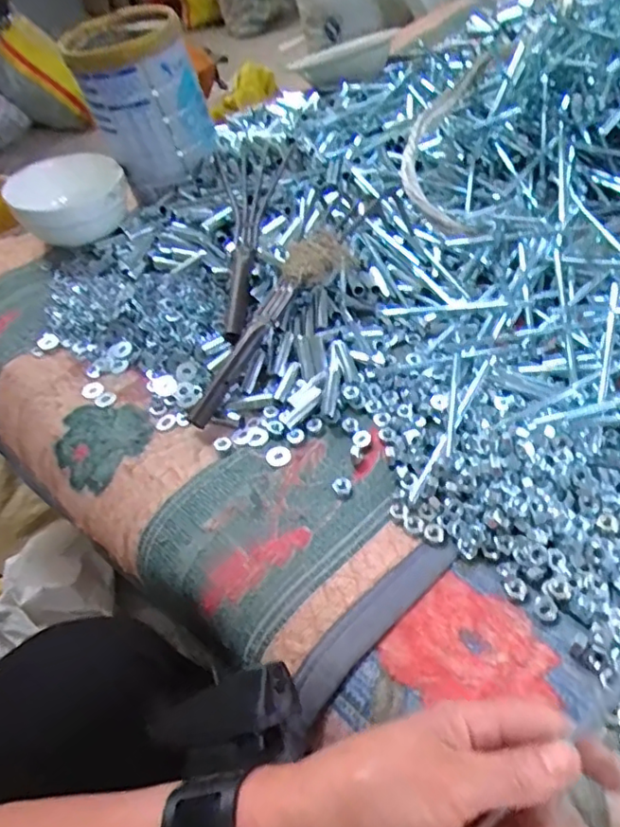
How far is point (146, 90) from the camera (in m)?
0.643
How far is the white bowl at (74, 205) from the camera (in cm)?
69.6
